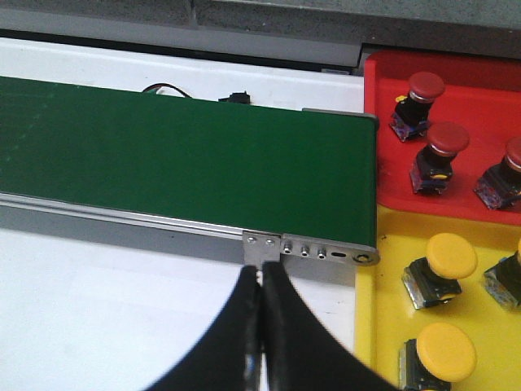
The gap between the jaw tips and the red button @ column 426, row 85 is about 37.5 cm.
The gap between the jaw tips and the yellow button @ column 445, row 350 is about 20.7 cm.
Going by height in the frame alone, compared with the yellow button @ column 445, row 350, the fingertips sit higher.
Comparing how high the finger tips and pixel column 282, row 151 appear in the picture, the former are lower.
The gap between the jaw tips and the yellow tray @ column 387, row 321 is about 27.4 cm.
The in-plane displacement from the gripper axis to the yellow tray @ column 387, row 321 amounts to 10.9 cm to the right and 16.3 cm down.
